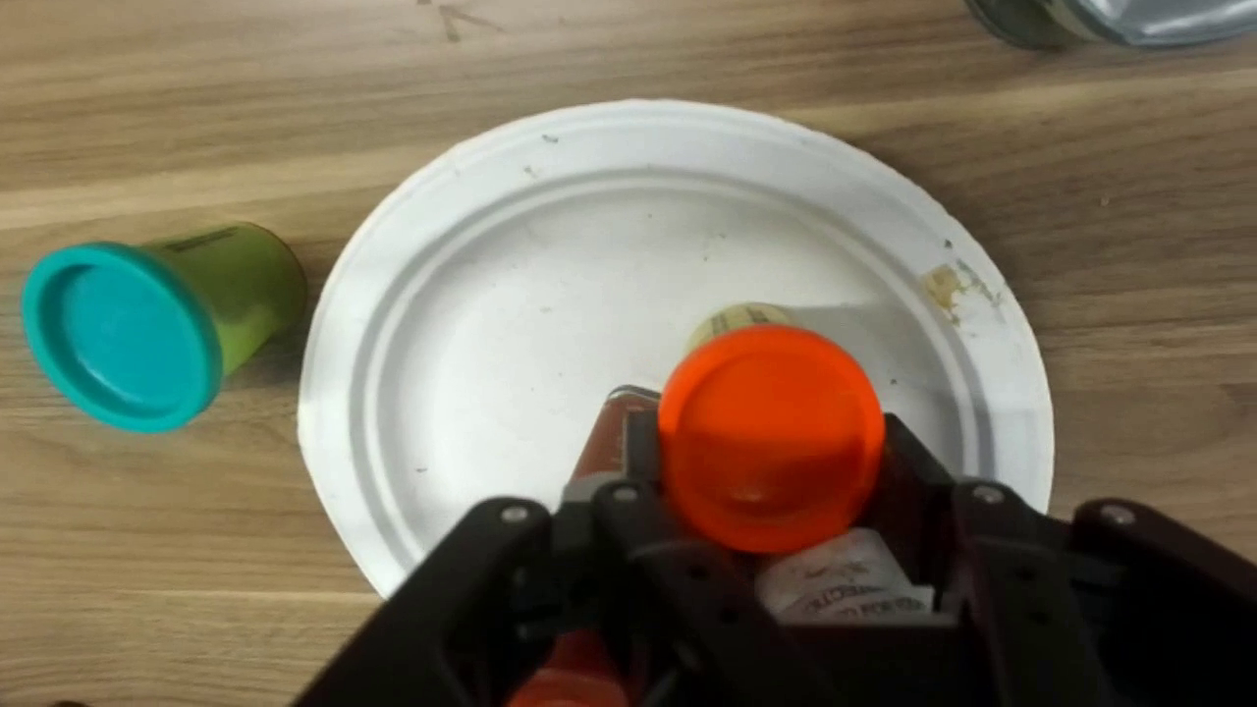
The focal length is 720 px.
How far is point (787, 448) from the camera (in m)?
0.158
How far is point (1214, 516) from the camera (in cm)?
20.7
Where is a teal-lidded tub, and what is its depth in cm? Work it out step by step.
Location: (129, 335)
Endpoints: (157, 242), (181, 426)
Size in pixels = √((181 − 157)² + (426 − 242)²) = 186 px
True size ≈ 4.8 cm
Depth = focal length × true size / size in pixels = 720 × 4.8 / 186 = 18.6 cm
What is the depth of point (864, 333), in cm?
20.1
